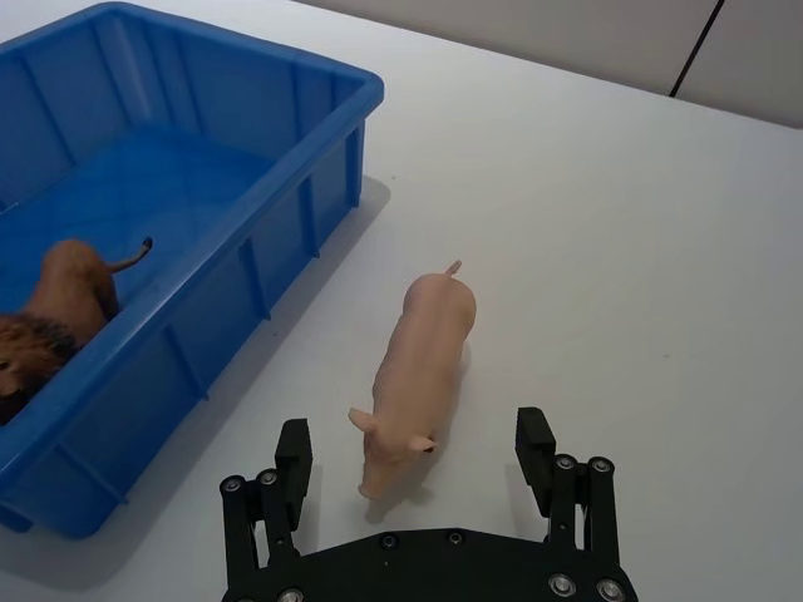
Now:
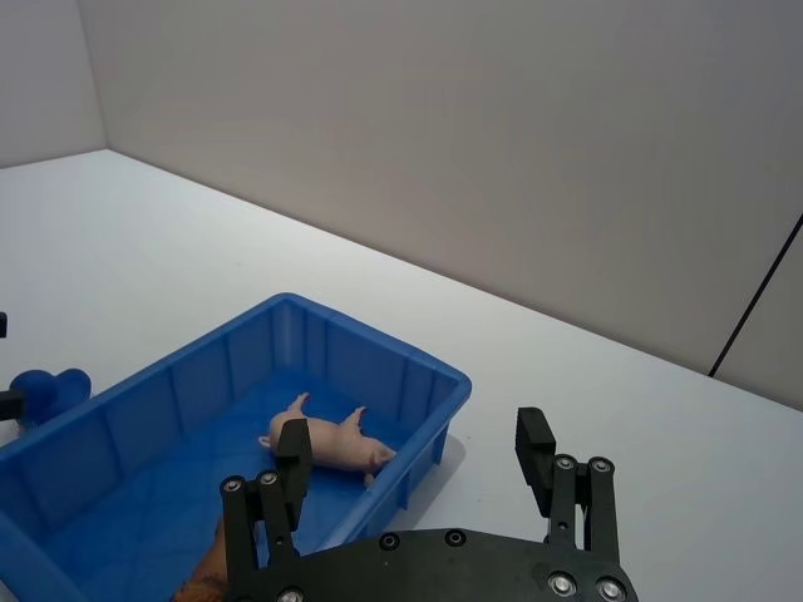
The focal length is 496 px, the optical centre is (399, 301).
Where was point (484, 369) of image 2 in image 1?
[409, 108]
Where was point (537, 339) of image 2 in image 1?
[471, 75]
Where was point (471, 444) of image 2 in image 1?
[396, 185]
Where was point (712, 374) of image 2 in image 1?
[673, 93]
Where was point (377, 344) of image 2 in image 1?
[250, 52]
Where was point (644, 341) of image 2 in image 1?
[596, 67]
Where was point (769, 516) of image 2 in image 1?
[736, 221]
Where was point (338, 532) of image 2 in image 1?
[194, 250]
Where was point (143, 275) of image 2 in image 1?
out of view
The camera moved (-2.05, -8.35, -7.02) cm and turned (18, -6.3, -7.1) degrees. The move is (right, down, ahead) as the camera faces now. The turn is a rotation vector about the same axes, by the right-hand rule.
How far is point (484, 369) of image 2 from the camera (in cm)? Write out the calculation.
In image 1: (409, 108)
Lens distortion: small
Without the rotation = (409, 108) rotated by (-18, 6.3, 7.1) degrees = (475, 277)
Parallax in y = 277 - 369 = -92 px
Pixels from centre = 277 - 301 = -24 px
Depth = (focal length * move down - pixels from centre * move ahead) / parallax = (496 * (-8.35) - (-24) * (-7.02)) / (-92) = (-4141.6 - 168.48) / (-92) = -4310.08 / (-92) = 46.8 cm
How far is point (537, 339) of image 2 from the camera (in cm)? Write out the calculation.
In image 1: (471, 75)
Lens distortion: small
Without the rotation = (471, 75) rotated by (-18, 6.3, 7.1) degrees = (536, 254)
Parallax in y = 254 - 339 = -85 px
Pixels from centre = 254 - 301 = -47 px
Depth = (focal length * move down - pixels from centre * move ahead) / parallax = (496 * (-8.35) - (-47) * (-7.02)) / (-85) = (-4141.6 - 329.94) / (-85) = -4471.54 / (-85) = 52.6 cm
